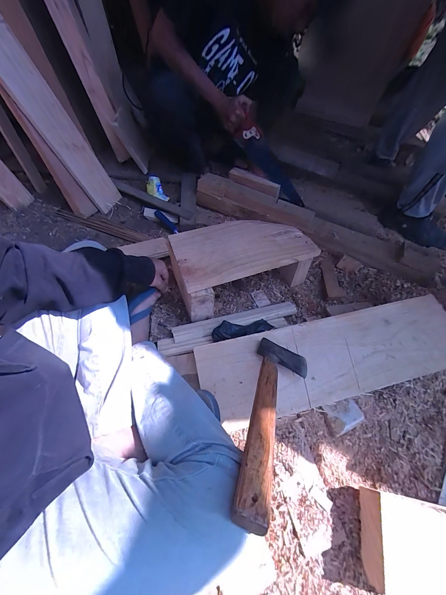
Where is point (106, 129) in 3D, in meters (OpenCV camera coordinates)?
(-0.465, -0.669, 0.943)

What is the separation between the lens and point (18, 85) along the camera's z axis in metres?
0.62

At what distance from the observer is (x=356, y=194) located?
122.0 cm

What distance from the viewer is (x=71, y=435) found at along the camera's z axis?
334 mm

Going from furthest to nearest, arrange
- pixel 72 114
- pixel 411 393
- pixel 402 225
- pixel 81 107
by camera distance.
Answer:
pixel 402 225 > pixel 81 107 > pixel 72 114 > pixel 411 393

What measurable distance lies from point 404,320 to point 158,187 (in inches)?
36.22

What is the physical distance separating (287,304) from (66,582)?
61.3cm

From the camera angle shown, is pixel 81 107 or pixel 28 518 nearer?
pixel 28 518

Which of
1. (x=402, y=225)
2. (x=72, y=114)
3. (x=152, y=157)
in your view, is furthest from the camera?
(x=152, y=157)

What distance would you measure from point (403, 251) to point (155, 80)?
1.07 m

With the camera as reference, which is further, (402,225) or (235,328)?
(402,225)

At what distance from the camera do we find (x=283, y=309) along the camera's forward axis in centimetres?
64.8

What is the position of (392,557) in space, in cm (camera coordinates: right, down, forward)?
(25.0, 38.4, 35.0)

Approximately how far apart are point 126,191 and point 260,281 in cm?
63.9

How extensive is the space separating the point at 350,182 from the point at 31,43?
4.316 feet

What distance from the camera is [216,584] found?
0.35m

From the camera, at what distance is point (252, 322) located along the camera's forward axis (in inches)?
24.14

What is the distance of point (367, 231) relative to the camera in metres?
0.91

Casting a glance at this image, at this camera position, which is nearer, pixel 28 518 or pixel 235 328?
pixel 28 518

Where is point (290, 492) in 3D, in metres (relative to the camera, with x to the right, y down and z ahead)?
(0.123, 0.353, 0.430)

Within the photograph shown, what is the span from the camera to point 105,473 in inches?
12.68

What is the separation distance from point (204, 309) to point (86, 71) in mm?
972

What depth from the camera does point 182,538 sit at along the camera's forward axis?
0.858 ft
